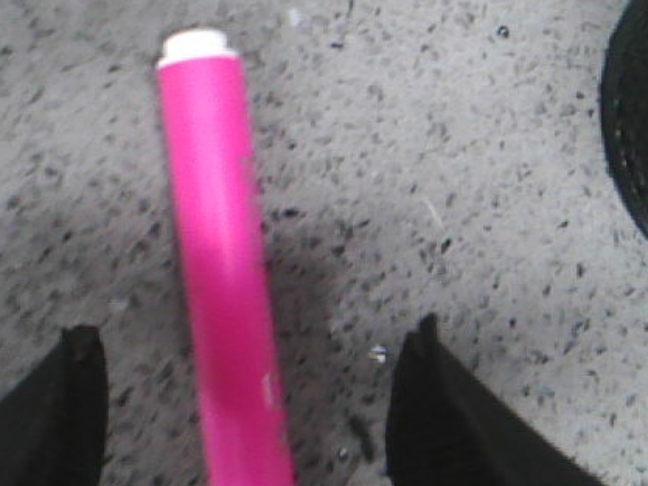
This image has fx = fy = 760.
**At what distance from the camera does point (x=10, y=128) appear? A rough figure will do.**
Point (x=10, y=128) appears at a camera distance of 5 inches.

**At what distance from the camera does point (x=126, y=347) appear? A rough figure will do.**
Point (x=126, y=347) appears at a camera distance of 6 inches.

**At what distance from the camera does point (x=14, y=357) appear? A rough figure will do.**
Point (x=14, y=357) appears at a camera distance of 6 inches.

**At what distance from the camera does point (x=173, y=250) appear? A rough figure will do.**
Point (x=173, y=250) appears at a camera distance of 6 inches.

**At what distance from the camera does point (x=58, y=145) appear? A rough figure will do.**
Point (x=58, y=145) appears at a camera distance of 6 inches.

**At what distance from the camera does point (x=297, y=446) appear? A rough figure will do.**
Point (x=297, y=446) appears at a camera distance of 6 inches.

